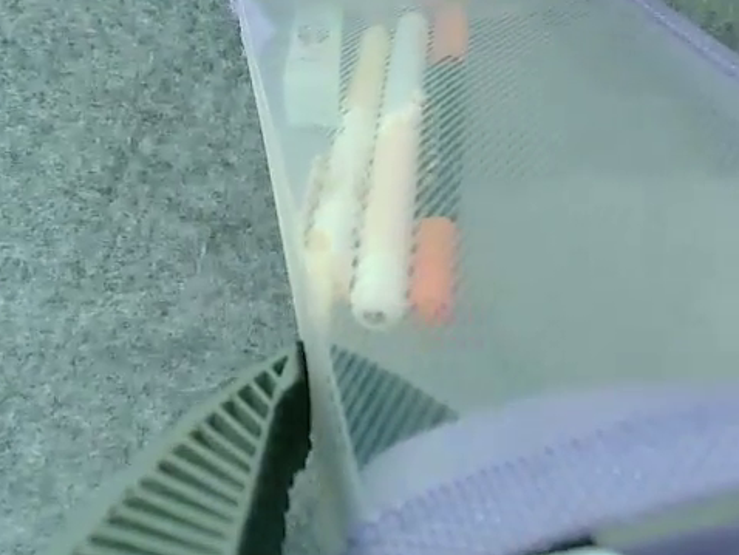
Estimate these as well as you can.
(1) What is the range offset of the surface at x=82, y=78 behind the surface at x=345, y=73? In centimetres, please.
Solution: around 7.5 cm
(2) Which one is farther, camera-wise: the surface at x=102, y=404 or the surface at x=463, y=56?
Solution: the surface at x=102, y=404
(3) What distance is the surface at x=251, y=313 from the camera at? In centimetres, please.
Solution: around 25.3 cm
